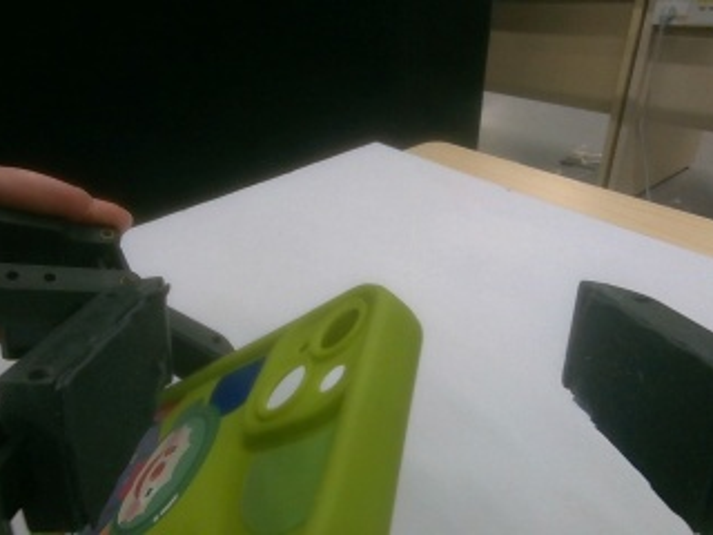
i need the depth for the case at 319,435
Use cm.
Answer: 8.9 cm
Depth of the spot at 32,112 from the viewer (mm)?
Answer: 672 mm
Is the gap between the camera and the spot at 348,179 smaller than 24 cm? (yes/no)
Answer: no
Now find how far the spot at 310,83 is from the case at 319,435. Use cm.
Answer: 104.6 cm
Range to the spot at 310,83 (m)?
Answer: 1.040 m
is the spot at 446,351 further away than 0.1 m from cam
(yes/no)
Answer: yes
